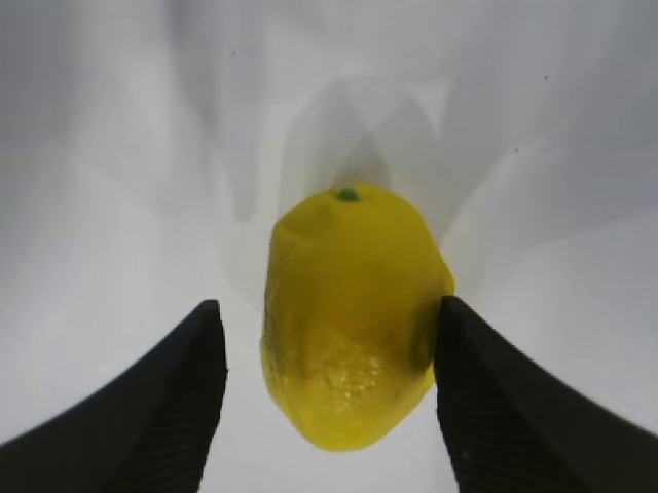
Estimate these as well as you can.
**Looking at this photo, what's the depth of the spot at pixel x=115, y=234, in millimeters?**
It's 161 millimeters away.

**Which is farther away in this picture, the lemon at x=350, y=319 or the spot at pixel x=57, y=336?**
That would be the spot at pixel x=57, y=336.

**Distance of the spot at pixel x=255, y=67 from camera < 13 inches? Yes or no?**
yes

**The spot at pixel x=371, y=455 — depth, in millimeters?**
183 millimeters or so.

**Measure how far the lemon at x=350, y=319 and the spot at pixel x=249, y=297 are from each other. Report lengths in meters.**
Just about 0.060 meters.

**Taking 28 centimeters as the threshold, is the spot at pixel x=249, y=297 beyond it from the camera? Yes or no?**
no

